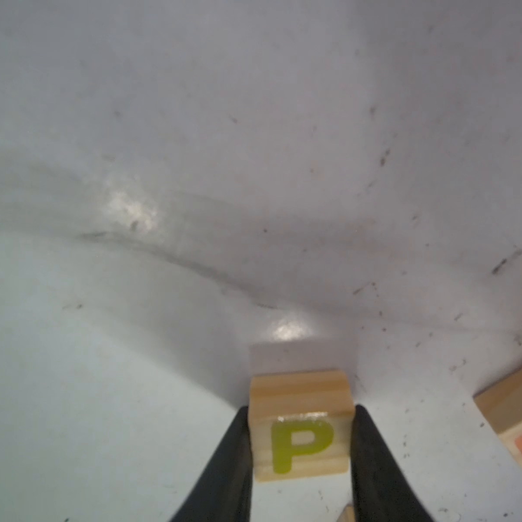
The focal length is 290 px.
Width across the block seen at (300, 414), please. 3.0 centimetres.
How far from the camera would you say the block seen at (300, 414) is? 8.3 centimetres.
